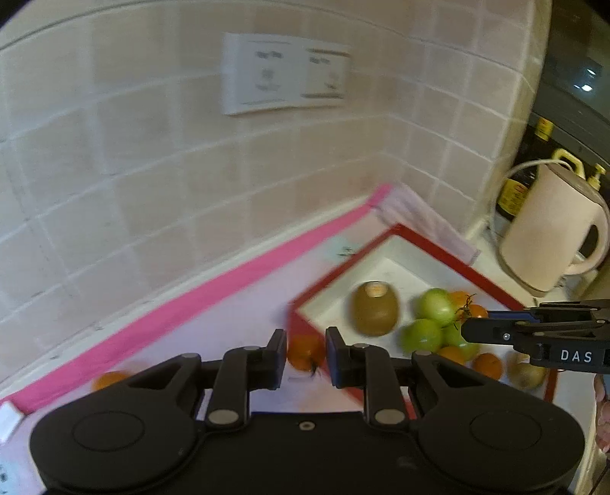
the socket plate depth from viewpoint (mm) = 250
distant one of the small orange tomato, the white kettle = white kettle
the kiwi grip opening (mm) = 60
